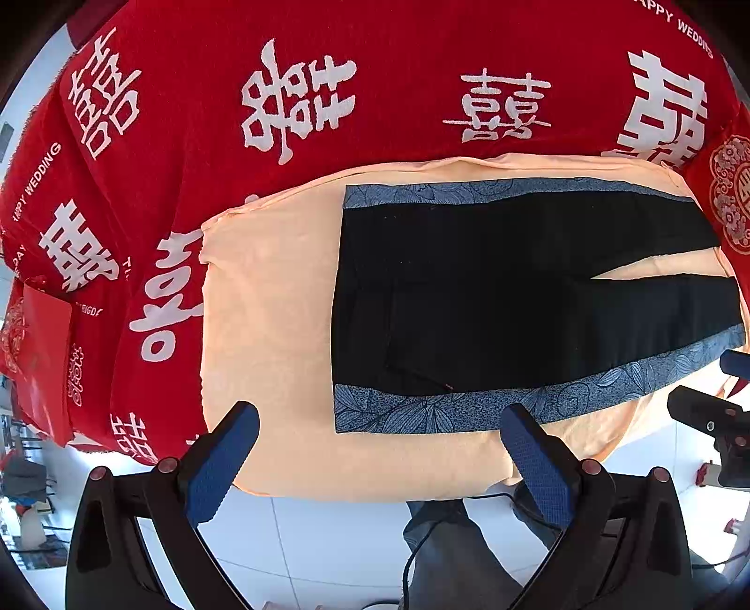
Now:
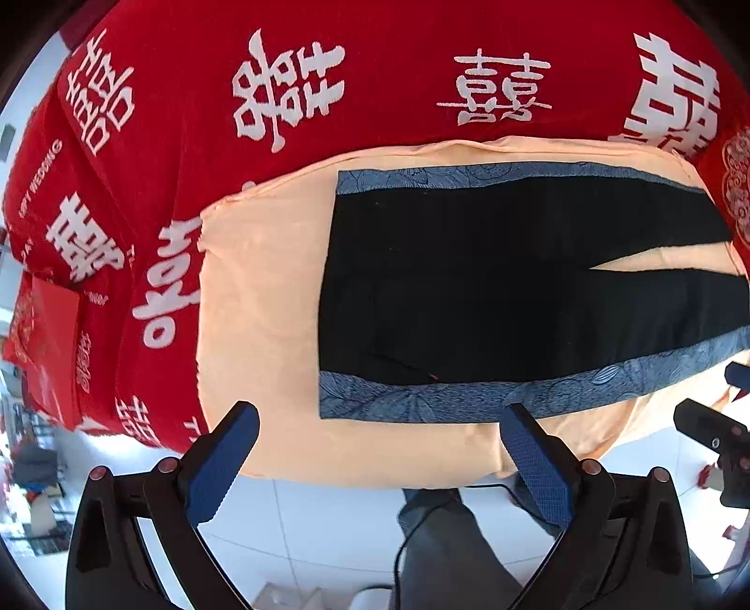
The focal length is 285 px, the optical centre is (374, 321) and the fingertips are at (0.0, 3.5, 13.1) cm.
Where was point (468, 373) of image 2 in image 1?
[479, 382]
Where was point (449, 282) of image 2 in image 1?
[459, 295]
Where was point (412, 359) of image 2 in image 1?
[423, 370]
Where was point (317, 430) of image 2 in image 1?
[329, 444]
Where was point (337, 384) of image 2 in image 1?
[353, 396]
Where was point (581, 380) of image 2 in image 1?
[588, 383]
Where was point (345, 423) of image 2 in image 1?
[360, 435]
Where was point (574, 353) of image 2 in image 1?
[580, 358]
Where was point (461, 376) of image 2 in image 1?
[473, 385]
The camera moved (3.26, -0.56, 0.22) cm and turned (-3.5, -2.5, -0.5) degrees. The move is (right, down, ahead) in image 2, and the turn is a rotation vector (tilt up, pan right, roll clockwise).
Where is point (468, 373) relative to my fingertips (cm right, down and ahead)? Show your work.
Match in image 1: (479, 382)
Lens distortion: too large to triangulate
Depth: about 30.5 cm
Right of the camera: about 10.5 cm
Down from the camera: about 5.9 cm
Offset = (right, down, depth) - fingertips = (10.5, 5.9, 30.5) - (0.0, 3.5, 13.1) = (10.5, 2.4, 17.4) cm
Between the fingers? no
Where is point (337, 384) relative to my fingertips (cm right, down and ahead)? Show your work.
Match in image 1: (353, 396)
Lens distortion: small
Without the rotation = (353, 396) rotated by (3.5, 2.5, 0.5) degrees = (365, 377)
Disparity in x = 365 - 337 = 28 px
Pixels from centre = 365 - 374 = -9 px
Depth = (focal length * move right - pixels from centre * move ahead) / disparity = (285 * 3.26 - (-9) * 0.22) / 28 = (929.1 - (-1.98)) / 28 = 931.08 / 28 = 33.3 cm
Right of the camera: about -4.5 cm
Down from the camera: about 7.4 cm
Offset = (right, down, depth) - fingertips = (-4.5, 7.4, 33.3) - (0.0, 3.5, 13.1) = (-4.5, 3.9, 20.2) cm
Between the fingers? no
